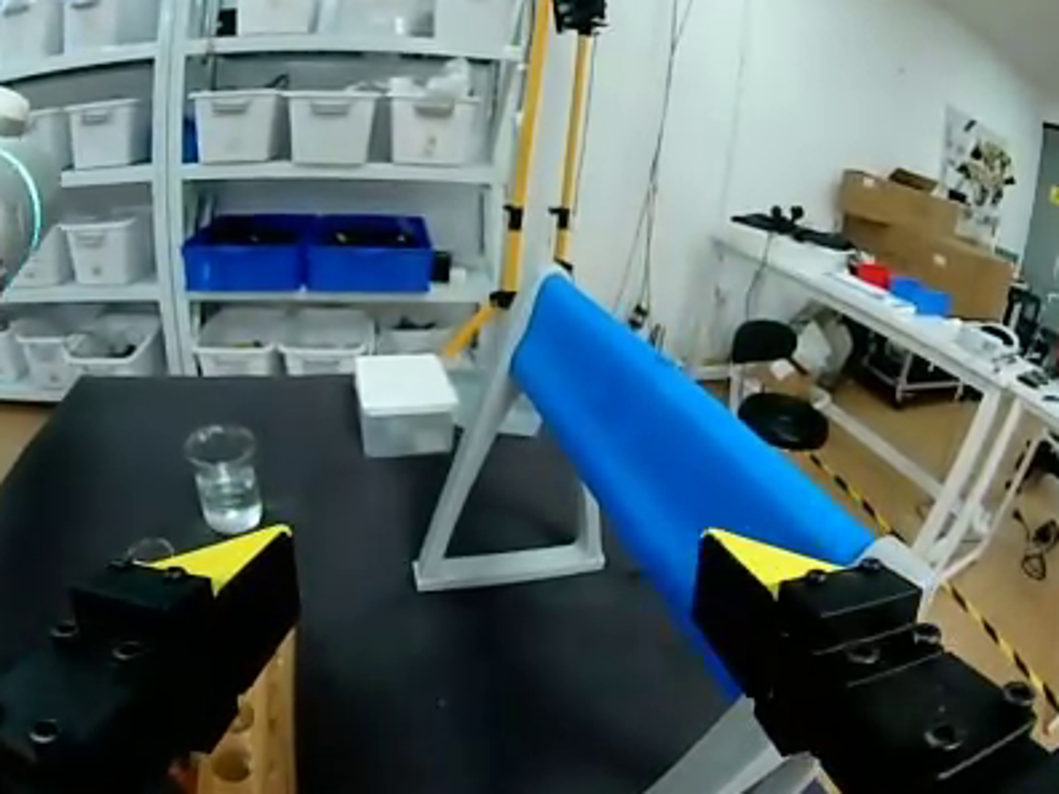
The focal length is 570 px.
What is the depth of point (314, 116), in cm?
155.3
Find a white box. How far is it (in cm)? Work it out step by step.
Pixel: (410, 402)
Endpoints: (359, 406), (455, 406)
Apparent size = 455 - 359 = 96 px
Real size ≈ 10.3 cm
Distance = focal length · real size / apparent size = 570 · 10.3 / 96 = 61.2 cm
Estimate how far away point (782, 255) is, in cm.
199.8
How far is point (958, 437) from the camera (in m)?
2.277
